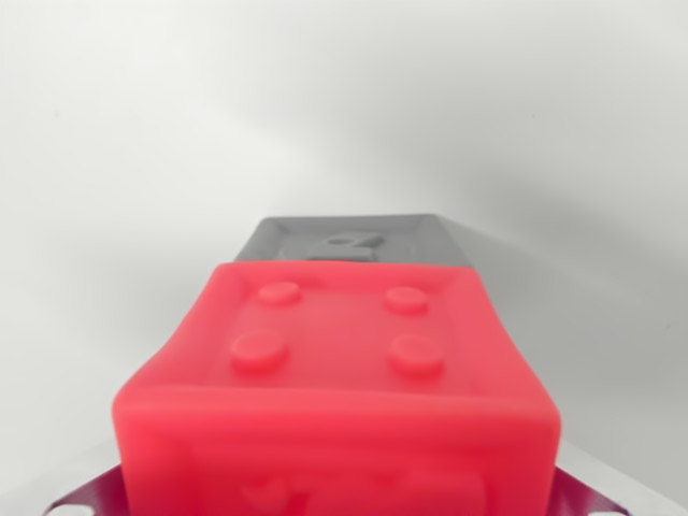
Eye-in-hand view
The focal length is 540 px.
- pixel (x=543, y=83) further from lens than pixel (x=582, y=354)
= No
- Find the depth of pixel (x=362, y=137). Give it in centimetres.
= 16.3
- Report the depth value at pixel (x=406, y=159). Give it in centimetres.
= 16.5
